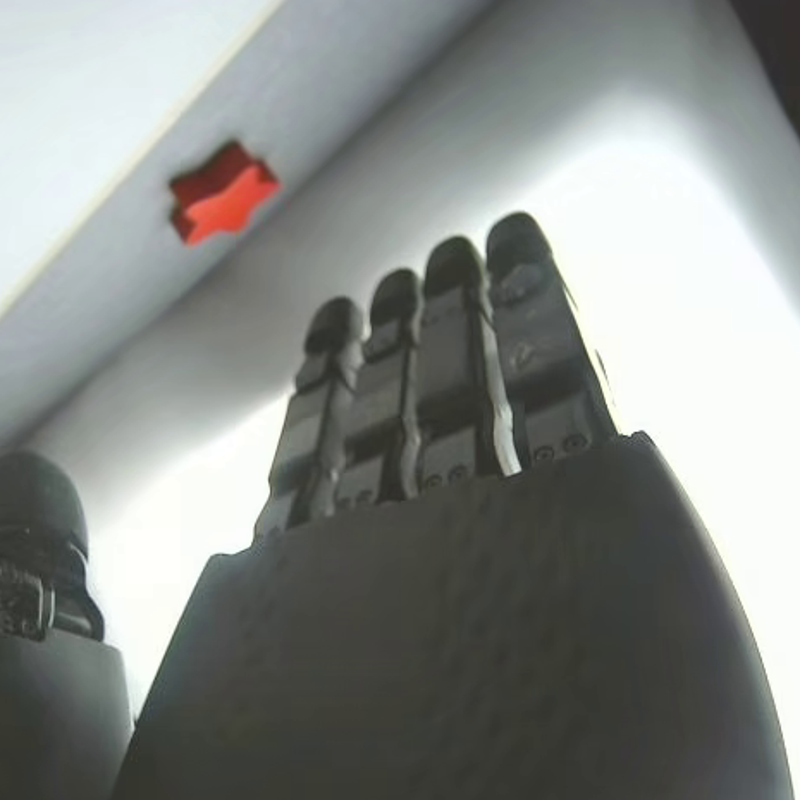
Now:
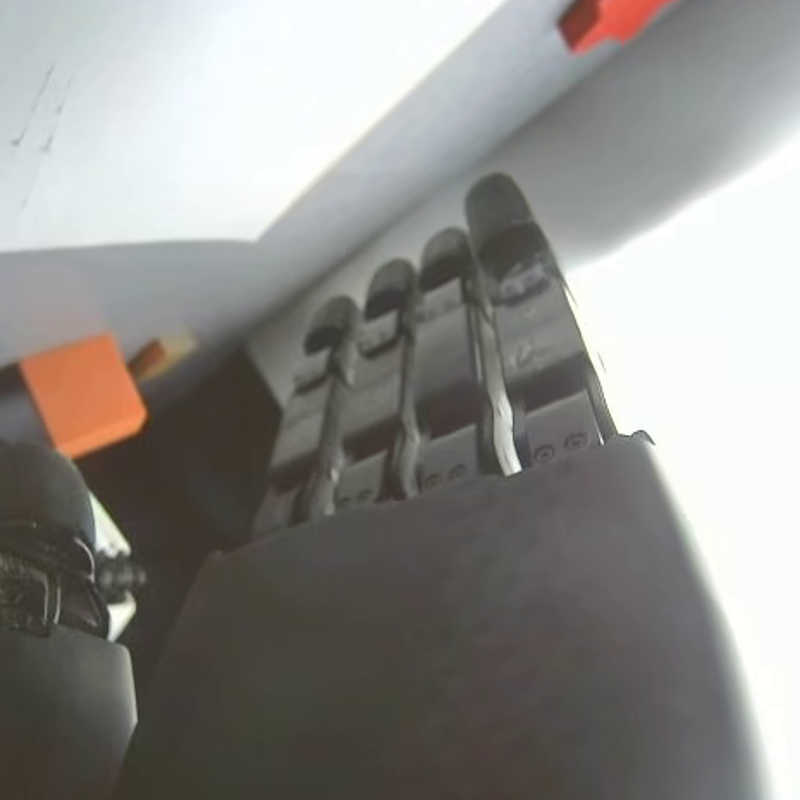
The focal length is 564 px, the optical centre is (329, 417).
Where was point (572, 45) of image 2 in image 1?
[184, 240]
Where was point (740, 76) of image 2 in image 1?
[345, 252]
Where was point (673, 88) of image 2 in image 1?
[300, 260]
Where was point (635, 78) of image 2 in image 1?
[271, 252]
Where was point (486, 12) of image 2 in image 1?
[75, 227]
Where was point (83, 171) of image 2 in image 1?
out of view
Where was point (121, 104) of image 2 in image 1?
out of view
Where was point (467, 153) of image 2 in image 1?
[143, 314]
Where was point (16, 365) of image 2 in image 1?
out of view
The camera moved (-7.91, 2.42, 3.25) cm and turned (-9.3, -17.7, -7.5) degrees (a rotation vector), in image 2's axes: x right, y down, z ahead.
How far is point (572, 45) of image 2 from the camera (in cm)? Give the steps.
Match in image 1: (184, 240)
Lens distortion: small
Corrected for the turn = (184, 240) rotated by (9.3, 17.7, 7.5) degrees = (389, 132)
Shift in x = 389 - 572 = -183 px
Pixels from centre = 389 - 329 = 60 px
Depth = (focal length × move right - pixels from centre × move ahead) / shift = (564 × (-7.91) - 60 × 3.25) / (-183) = (-4461.24 - 195) / (-183) = -4656.24 / (-183) = 25.4 cm
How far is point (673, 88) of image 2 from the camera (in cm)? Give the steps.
Match in image 1: (300, 260)
Lens distortion: small
Corrected for the turn = (300, 260) rotated by (9.3, 17.7, 7.5) degrees = (511, 156)
Shift in x = 511 - 673 = -162 px
Pixels from centre = 511 - 329 = 182 px
Depth = (focal length × move right - pixels from centre × move ahead) / shift = (564 × (-7.91) - 182 × 3.25) / (-162) = (-4461.24 - 591.5) / (-162) = -5052.74 / (-162) = 31.2 cm
